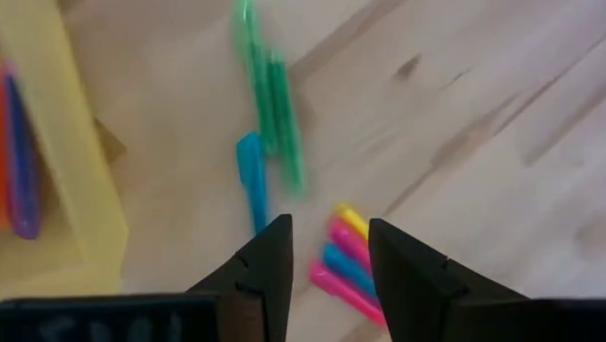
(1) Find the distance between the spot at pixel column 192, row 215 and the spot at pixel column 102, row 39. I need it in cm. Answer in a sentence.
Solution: They're about 10.4 centimeters apart.
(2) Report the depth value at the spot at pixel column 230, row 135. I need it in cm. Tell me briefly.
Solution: Somewhere near 18.9 centimeters.
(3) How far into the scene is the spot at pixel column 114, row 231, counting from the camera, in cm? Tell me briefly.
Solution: About 18.0 centimeters from the camera.
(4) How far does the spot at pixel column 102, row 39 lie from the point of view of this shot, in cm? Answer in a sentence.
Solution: It's 16.3 centimeters away.
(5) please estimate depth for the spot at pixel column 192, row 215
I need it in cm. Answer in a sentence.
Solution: It's roughly 19.2 centimeters from the lens.
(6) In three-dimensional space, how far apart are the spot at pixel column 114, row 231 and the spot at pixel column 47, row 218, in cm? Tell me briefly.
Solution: About 3.4 centimeters apart.
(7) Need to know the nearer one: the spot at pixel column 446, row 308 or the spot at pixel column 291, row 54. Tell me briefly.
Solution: The spot at pixel column 446, row 308, I think.
